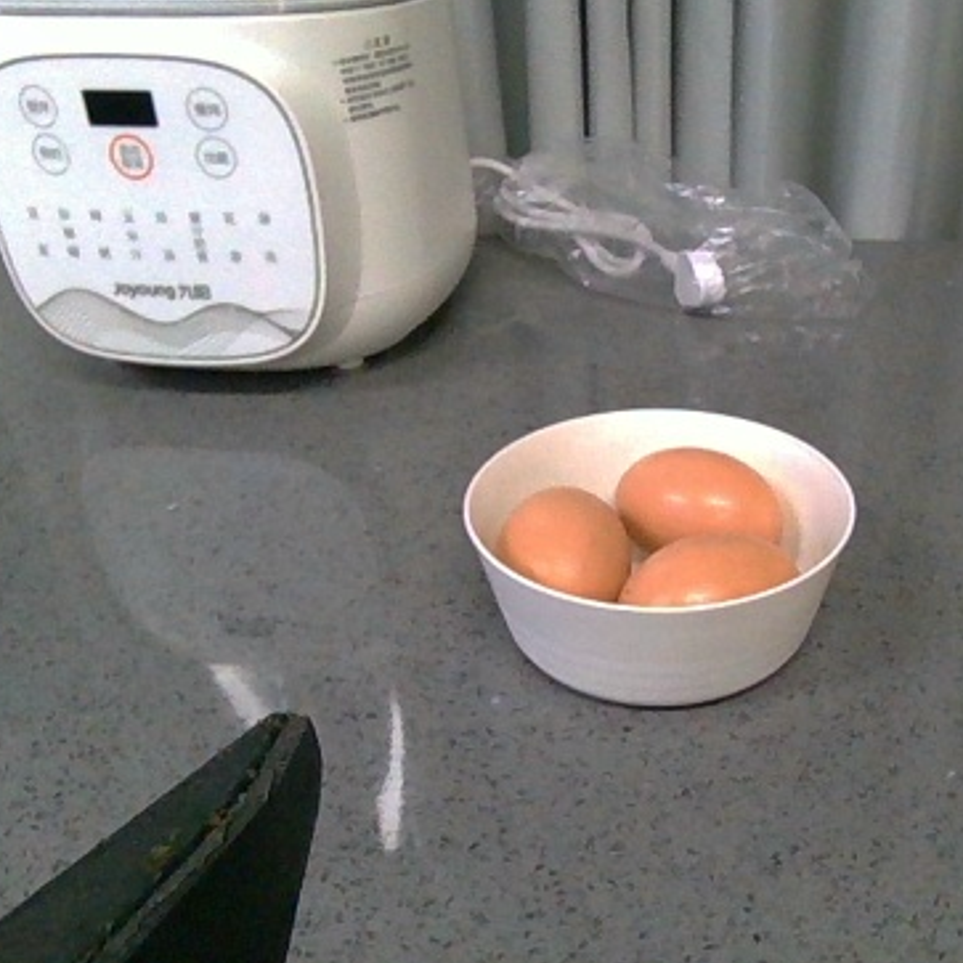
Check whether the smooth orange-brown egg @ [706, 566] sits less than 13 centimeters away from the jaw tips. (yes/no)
No
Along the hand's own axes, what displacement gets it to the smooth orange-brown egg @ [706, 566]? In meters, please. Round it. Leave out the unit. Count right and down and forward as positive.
[0.01, 0.09, 0.17]
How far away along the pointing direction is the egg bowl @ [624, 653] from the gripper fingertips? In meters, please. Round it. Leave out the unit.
0.15
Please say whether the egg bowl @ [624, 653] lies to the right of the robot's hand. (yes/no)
No
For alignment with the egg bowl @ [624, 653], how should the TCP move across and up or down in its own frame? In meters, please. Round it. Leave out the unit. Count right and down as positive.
[-0.01, 0.11]
